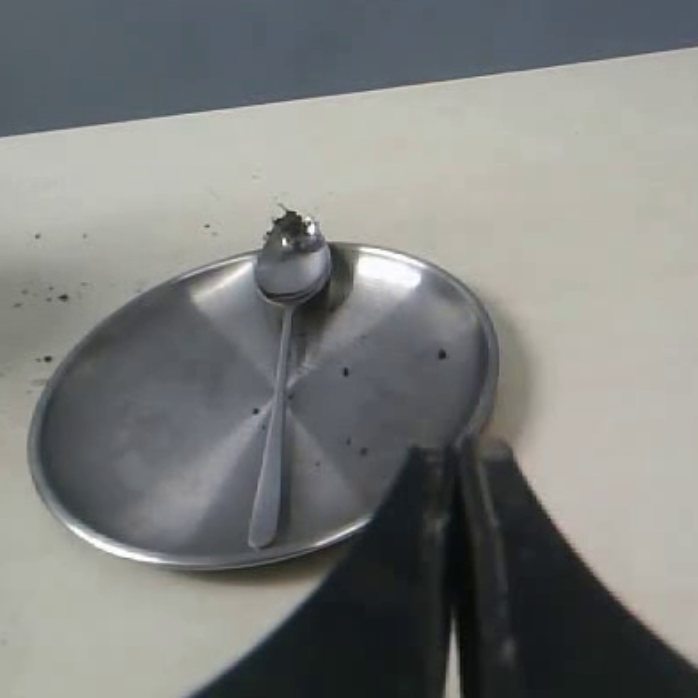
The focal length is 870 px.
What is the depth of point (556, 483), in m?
0.356
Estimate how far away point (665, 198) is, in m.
0.524
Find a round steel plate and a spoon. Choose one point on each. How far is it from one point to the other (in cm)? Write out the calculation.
Round steel plate: pixel (151, 416), depth: about 39.9 cm
Spoon: pixel (293, 261), depth: about 44.3 cm
Offset in the image plane: about 9.0 cm
Depth offset = 44.3 - 39.9 = 4.4 cm
Total distance = sqrt(offset in the image plane^2 + depth offset^2) = sqrt(9.0^2 + 4.4^2) = 10.0 cm
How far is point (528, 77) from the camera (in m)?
0.690
